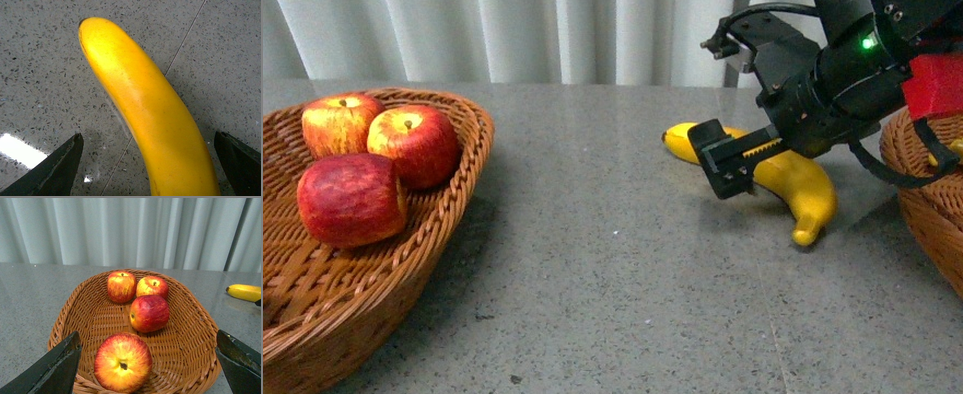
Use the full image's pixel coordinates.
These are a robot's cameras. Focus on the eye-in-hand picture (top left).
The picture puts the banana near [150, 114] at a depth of 0.082 metres.
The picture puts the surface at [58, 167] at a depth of 0.072 metres.
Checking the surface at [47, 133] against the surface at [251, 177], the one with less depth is the surface at [251, 177].
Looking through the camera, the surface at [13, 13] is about 0.127 metres away.
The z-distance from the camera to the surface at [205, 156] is 0.080 metres.
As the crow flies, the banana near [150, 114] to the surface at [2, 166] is 0.102 metres.
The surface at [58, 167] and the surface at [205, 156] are 0.070 metres apart.
